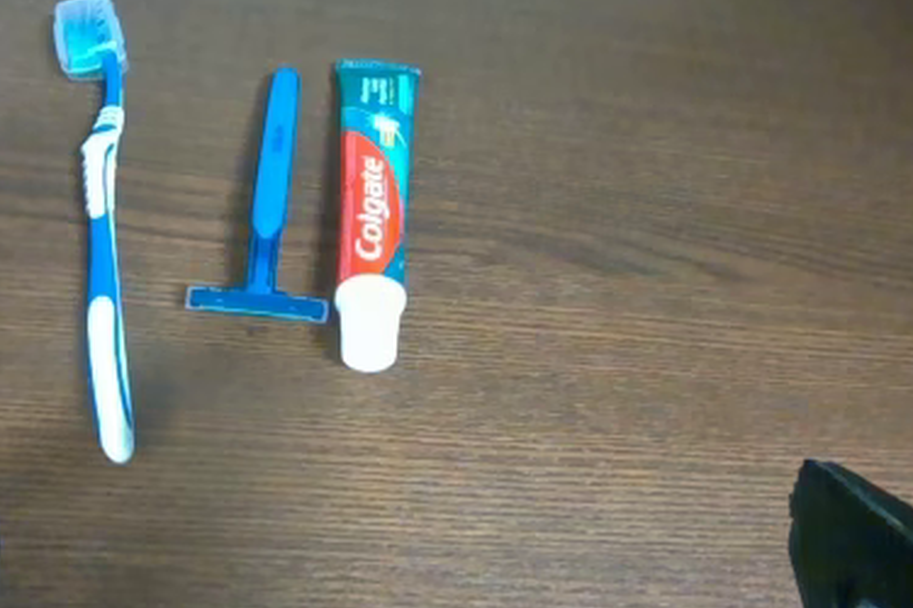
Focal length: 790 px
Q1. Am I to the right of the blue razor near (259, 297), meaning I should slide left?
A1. Yes

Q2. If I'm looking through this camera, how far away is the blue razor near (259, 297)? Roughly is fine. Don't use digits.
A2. Two hundred fifty-one millimetres

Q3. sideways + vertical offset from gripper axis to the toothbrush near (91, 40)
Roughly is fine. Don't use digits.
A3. Left one hundred ten millimetres / up eight millimetres

